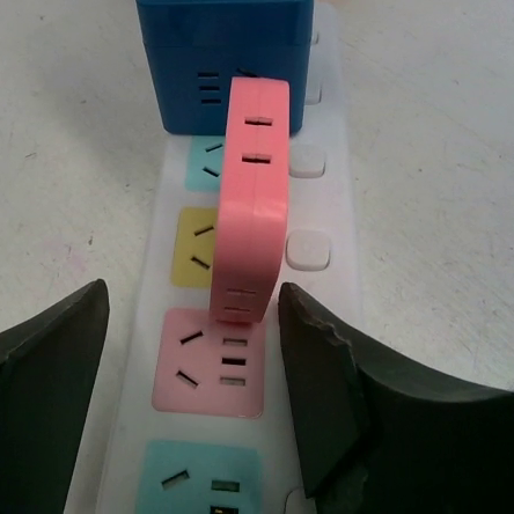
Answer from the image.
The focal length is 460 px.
For the white power strip versus the blue cube socket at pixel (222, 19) in the camera frame, the vertical direction is down.
Carrying the white power strip to the blue cube socket means a horizontal move to the left in the frame.
